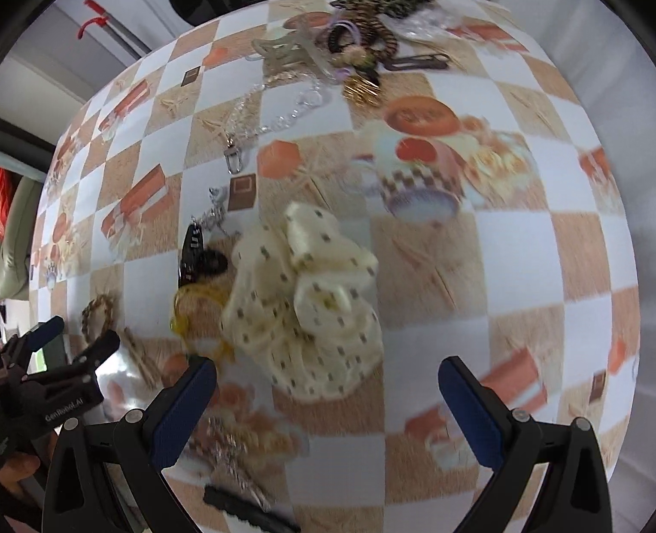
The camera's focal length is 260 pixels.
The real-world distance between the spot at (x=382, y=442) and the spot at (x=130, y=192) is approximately 11.2 in.
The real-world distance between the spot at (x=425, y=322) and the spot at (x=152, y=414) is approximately 5.4 in.
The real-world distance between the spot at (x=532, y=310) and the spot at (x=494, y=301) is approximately 1.2 in.
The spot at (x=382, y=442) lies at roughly 5.2 in from the camera.
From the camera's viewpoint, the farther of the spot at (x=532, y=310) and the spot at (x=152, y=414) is the spot at (x=532, y=310).
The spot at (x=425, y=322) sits 5.5 in from the camera.
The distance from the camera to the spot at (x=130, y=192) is 7.4 in.
